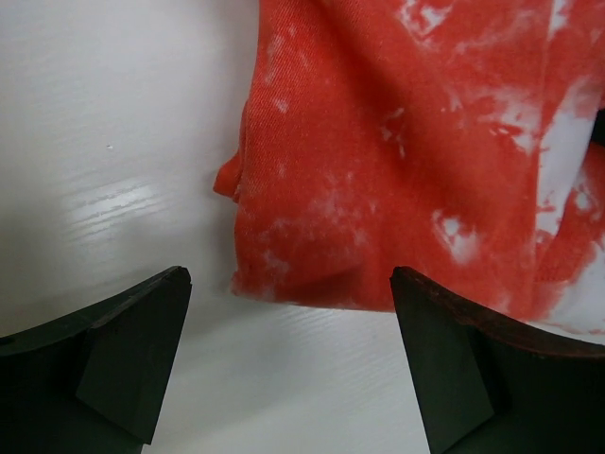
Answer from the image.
> Please identify which of point (255,213) and point (529,258) is nearest the camera.
point (255,213)
> Distance, the red cloth located at (397,161) to point (515,94)? [inches]
2.5
> Looking at this photo, what's the depth of the red cloth located at (397,161)? [inches]
6.6
> please estimate depth for point (191,148)
[inches]
7.0
> Distance, point (438,376) to point (191,148)? [inches]
5.6
> Please tell me the depth of point (438,376) as seen from the camera. [inches]
4.0
